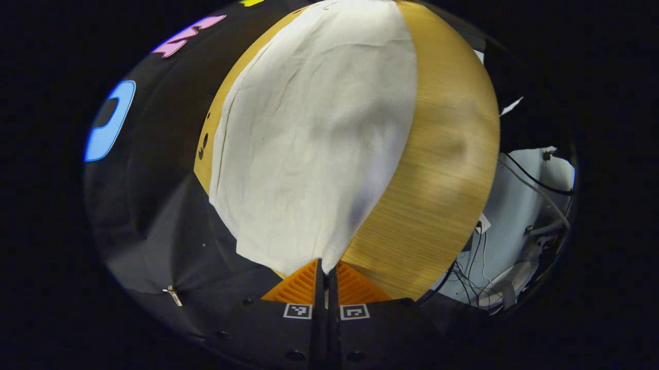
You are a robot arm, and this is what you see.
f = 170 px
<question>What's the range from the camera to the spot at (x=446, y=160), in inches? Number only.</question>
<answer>3.5</answer>
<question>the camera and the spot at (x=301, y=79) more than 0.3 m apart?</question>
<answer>No</answer>
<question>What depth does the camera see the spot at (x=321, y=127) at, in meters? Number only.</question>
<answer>0.138</answer>
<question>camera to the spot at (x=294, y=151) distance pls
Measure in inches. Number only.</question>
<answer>6.2</answer>
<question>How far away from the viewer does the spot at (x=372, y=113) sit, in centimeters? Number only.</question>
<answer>11.0</answer>
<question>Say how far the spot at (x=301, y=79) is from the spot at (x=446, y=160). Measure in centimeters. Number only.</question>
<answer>18.3</answer>
